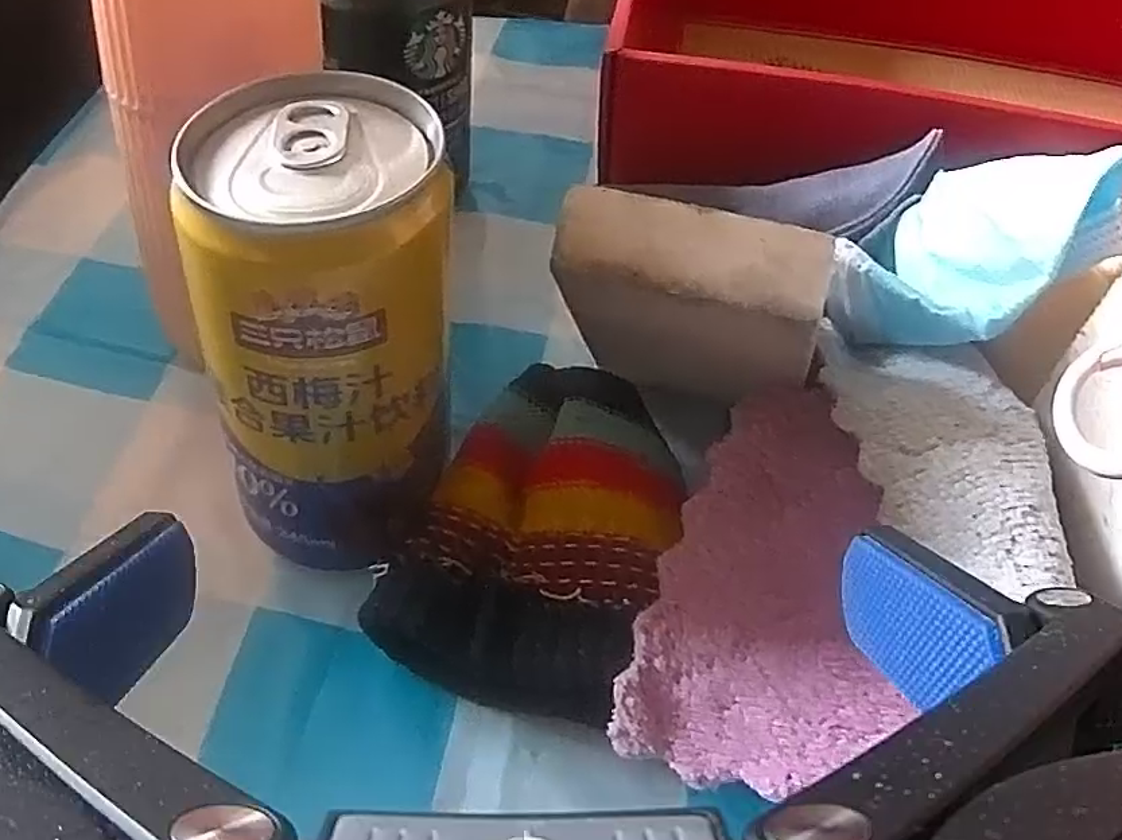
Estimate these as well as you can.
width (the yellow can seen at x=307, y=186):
4.8 cm.
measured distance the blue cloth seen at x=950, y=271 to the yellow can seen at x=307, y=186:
14.5 cm.
